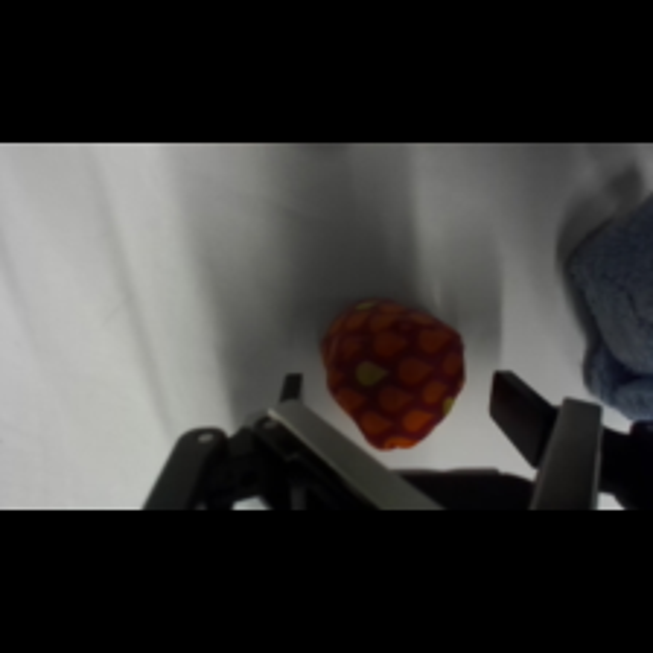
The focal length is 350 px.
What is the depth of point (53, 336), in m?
0.187
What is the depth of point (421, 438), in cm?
16.4
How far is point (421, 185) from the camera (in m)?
0.176
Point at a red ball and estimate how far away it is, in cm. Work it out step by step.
Pixel: (395, 374)
Edge pixels: (340, 315), (441, 416)
Size in pixels = sqrt((441 - 340)**2 + (416 - 315)**2) = 143 px
Actual size ~ 6.8 cm
Depth = focal length * actual size / size in pixels = 350 * 6.8 / 143 = 16.6 cm
